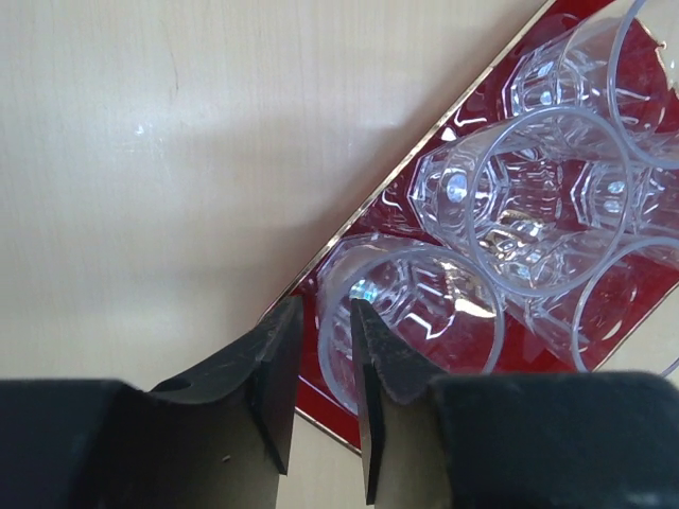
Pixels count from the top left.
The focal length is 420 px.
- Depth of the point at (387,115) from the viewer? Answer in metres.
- about 0.191 metres
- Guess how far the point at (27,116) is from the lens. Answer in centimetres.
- about 16.0 centimetres
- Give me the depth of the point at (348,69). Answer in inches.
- about 7.2 inches
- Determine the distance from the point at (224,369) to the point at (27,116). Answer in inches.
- about 5.8 inches
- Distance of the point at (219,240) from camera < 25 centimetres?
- yes
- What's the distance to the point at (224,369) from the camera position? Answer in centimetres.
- about 8.4 centimetres
